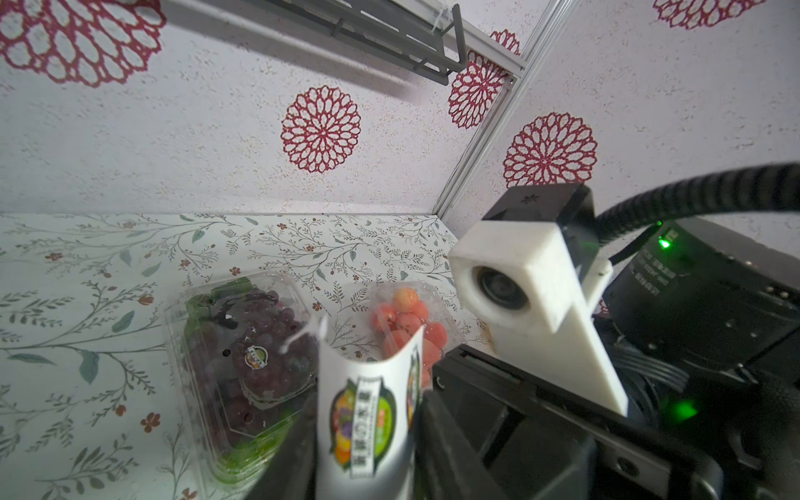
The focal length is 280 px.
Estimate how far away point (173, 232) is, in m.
0.449
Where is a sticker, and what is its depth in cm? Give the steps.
Location: (362, 408)
Endpoints: (330, 427), (394, 427)
Span in pixels = 394 − 330 = 64 px
Real span ≈ 1.5 cm
Depth = focal length × real span / span in pixels = 280 × 1.5 / 64 = 6.6 cm
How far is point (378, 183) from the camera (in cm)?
72.7
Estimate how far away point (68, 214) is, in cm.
40.0
